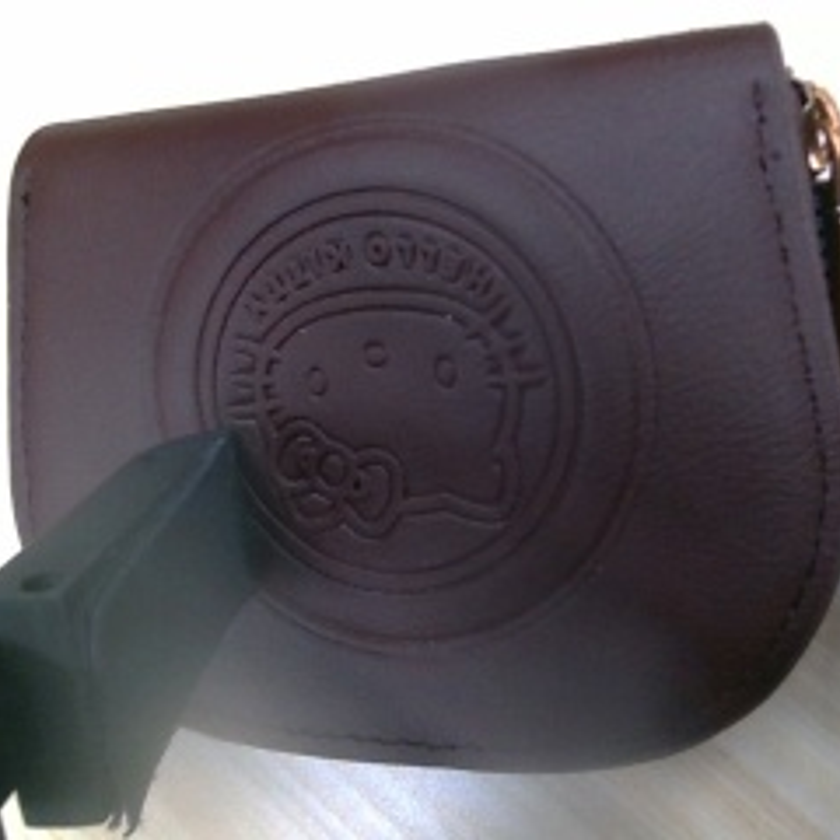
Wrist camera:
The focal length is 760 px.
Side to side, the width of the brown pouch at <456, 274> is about 10.5 cm.
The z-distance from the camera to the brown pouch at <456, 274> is 8.8 cm.
